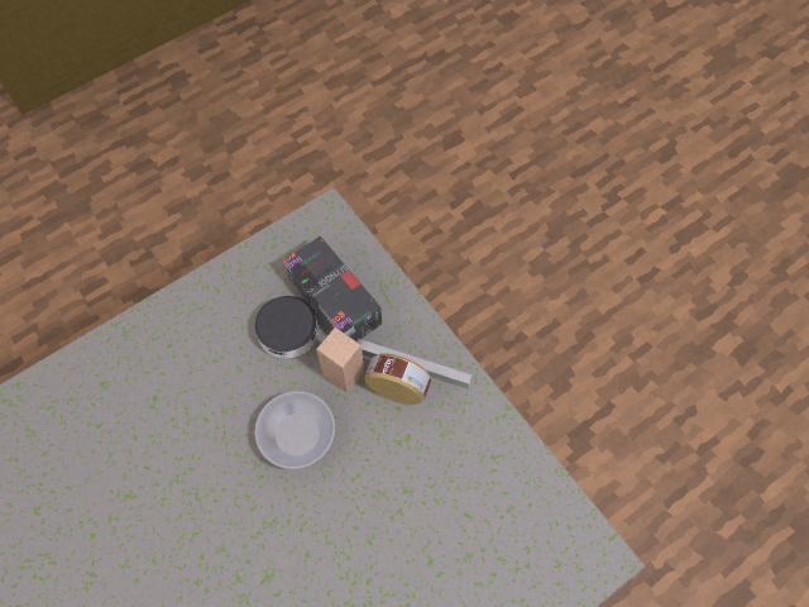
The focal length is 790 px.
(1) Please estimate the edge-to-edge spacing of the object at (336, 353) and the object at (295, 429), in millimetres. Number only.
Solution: 34
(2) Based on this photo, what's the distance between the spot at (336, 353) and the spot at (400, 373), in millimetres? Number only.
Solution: 84
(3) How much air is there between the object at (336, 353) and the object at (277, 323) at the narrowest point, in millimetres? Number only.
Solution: 39
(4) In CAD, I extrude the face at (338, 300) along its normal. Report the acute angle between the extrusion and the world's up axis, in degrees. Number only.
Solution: 0
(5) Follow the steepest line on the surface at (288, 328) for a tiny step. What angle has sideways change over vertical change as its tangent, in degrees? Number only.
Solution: 90
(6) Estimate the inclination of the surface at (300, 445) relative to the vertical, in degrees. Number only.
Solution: 90
